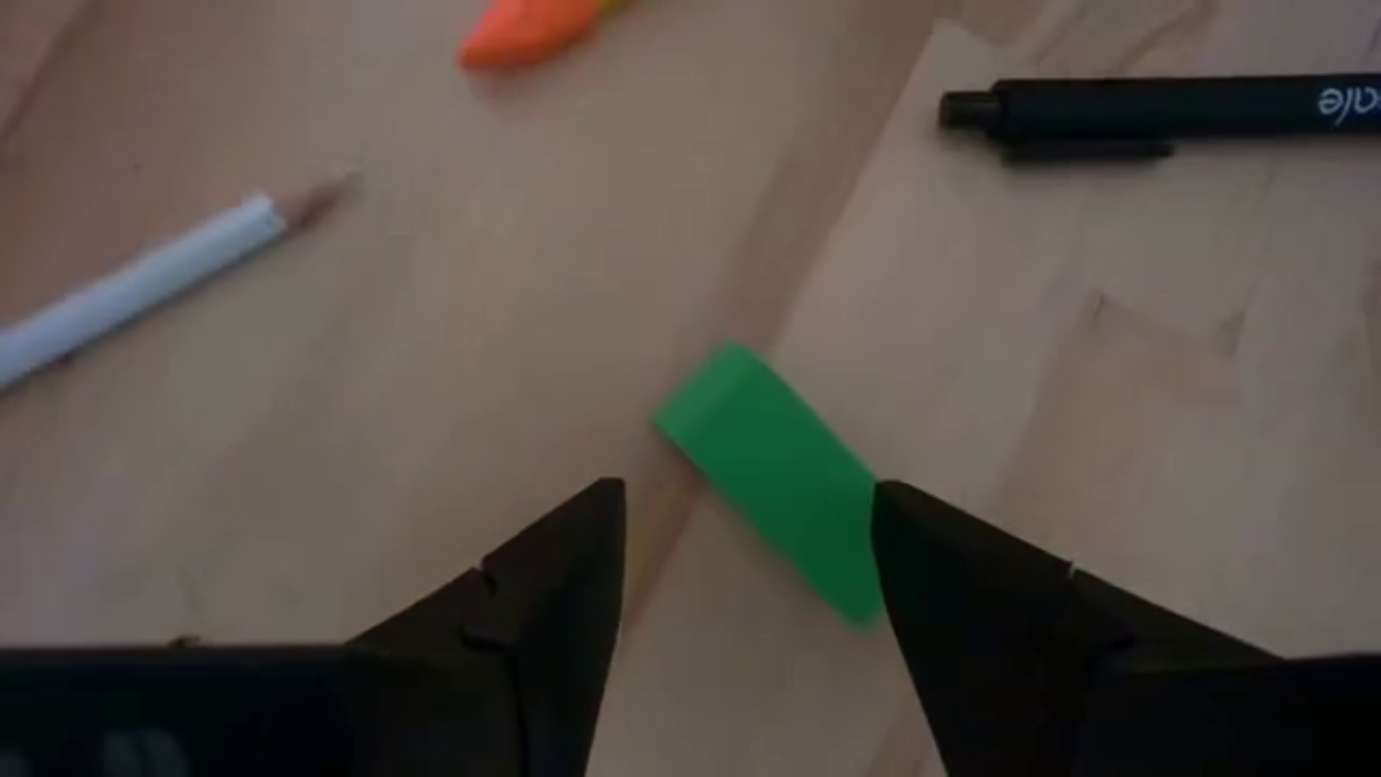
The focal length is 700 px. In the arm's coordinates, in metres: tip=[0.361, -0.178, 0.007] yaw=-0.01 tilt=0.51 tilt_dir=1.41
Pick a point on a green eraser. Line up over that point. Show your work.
Green eraser: pixel (782, 480)
Spot straight below the gripper: (747, 514)
Error right in the picture: about 0.006 m
Error up in the picture: about 0.006 m
Picture right, in the arm's axes = (cos(yaw), sin(yaw)) = (cos(-0.01), sin(-0.01)) = (1.000, -0.010)
Picture up, in the arm's axes = (-sin(yaw), cos(yaw)) = (0.010, 1.000)
Move = error right * picture right + error up * picture up = 0.006 * (1.000, -0.010) + 0.006 * (0.010, 1.000) = (0.006, 0.006) m
Target = tip + move = (0.361, -0.178) + (0.006, 0.006) = (0.367, -0.172) m
Distance to move = sqrt(0.006^2 + 0.006^2) = 0.008 m
Already lined up (within 0.02 m)? 0.008 < 0.02, so yes
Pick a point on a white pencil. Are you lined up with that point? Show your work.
White pencil: pixel (149, 275)
Spot straight below the gripper: (747, 514)
Error right in the picture: about -0.103 m
Error up in the picture: about 0.041 m
Picture right, in the arm's axes = (cos(yaw), sin(yaw)) = (cos(-0.01), sin(-0.01)) = (1.000, -0.010)
Picture up, in the arm's axes = (-sin(yaw), cos(yaw)) = (0.010, 1.000)
Move = error right * picture right + error up * picture up = -0.103 * (1.000, -0.010) + 0.041 * (0.010, 1.000) = (-0.103, 0.042) m
Target = tip + move = (0.361, -0.178) + (-0.103, 0.042) = (0.258, -0.136) m
Distance to move = sqrt((-0.103)^2 + 0.042^2) = 0.111 m
Lined up (within 0.02 m)? 0.111 >= 0.02, so no
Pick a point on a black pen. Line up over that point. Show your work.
Black pen: pixel (1179, 108)
Spot straight below the gripper: (747, 514)
Error right in the picture: about 0.082 m
Error up in the picture: about 0.076 m
Picture right, in the arm's axes = (cos(yaw), sin(yaw)) = (cos(-0.01), sin(-0.01)) = (1.000, -0.010)
Picture up, in the arm's axes = (-sin(yaw), cos(yaw)) = (0.010, 1.000)
Move = error right * picture right + error up * picture up = 0.082 * (1.000, -0.010) + 0.076 * (0.010, 1.000) = (0.083, 0.075) m
Target = tip + move = (0.361, -0.178) + (0.083, 0.075) = (0.444, -0.103) m
Distance to move = sqrt(0.083^2 + 0.075^2) = 0.112 m
Already lined up (within 0.02 m)? 0.112 >= 0.02, so no
